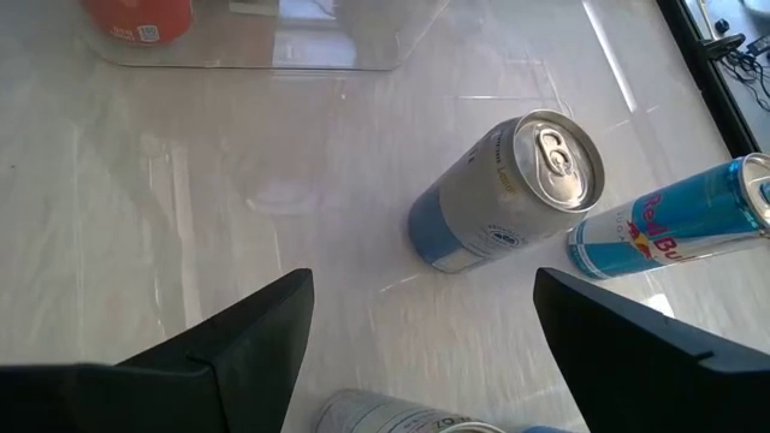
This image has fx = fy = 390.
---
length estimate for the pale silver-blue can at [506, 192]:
5.0in
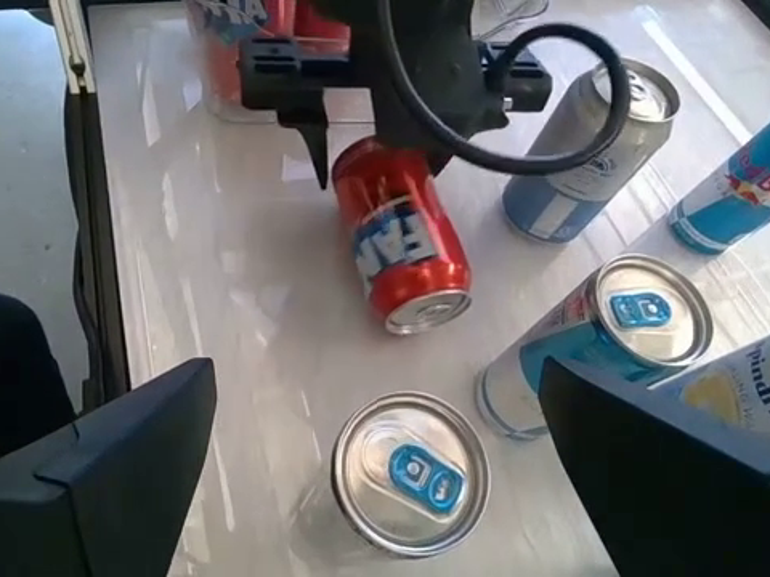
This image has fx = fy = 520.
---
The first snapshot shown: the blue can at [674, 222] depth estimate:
9.6in
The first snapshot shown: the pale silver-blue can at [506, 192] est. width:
2.4in
